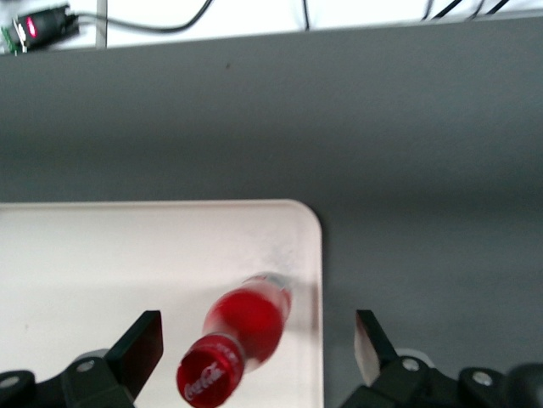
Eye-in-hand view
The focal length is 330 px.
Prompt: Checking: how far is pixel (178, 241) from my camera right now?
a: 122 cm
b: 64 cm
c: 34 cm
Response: c

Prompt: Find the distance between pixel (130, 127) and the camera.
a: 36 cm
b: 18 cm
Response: a

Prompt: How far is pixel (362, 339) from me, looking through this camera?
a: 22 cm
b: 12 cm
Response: b

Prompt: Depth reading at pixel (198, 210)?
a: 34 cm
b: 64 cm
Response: a

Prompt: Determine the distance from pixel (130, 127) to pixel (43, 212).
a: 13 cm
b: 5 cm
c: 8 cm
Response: a

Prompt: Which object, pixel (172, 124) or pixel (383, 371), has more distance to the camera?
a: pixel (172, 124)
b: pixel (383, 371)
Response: a

